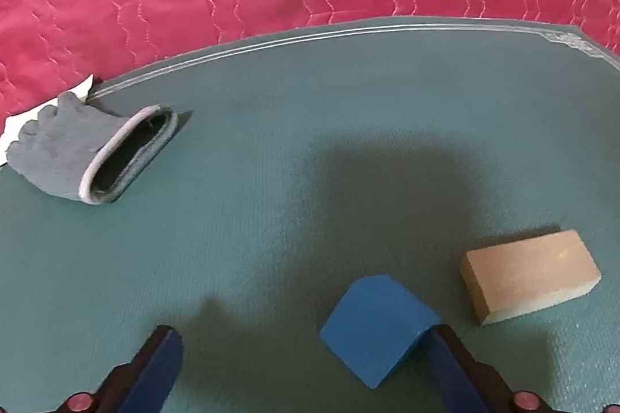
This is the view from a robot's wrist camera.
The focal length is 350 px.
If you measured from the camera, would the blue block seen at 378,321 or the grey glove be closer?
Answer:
the blue block
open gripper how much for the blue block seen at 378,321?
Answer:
about 1.3in
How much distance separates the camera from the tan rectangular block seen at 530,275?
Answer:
about 4.5in
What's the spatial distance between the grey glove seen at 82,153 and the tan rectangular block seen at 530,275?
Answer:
about 10.8in
